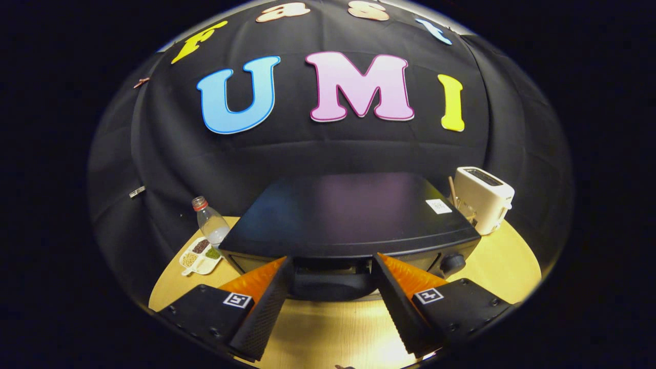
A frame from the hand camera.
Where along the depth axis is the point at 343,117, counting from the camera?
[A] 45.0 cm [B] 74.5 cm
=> A
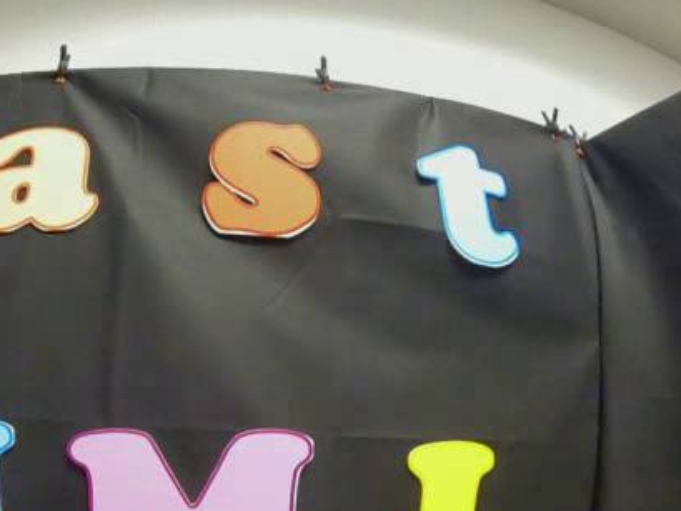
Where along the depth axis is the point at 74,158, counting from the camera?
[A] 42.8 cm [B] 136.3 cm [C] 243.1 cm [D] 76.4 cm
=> D
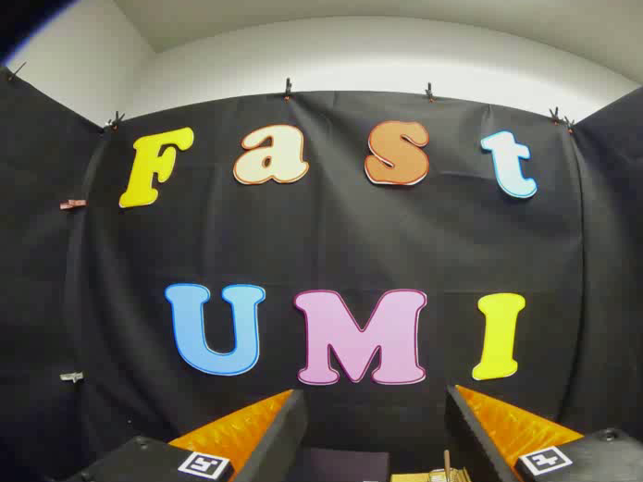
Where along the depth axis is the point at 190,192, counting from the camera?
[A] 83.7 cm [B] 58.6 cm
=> A
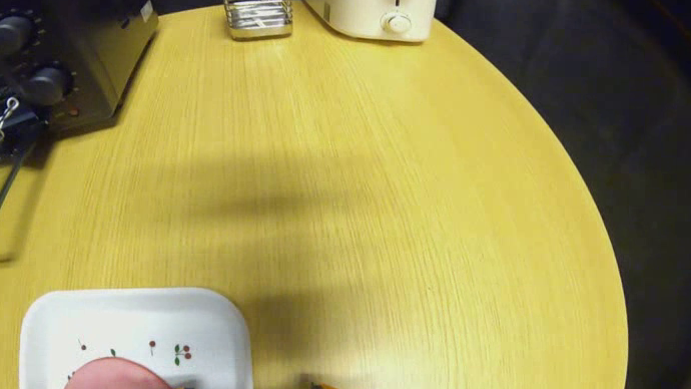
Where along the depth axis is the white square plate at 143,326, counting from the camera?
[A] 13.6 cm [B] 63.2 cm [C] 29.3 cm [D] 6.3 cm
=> A
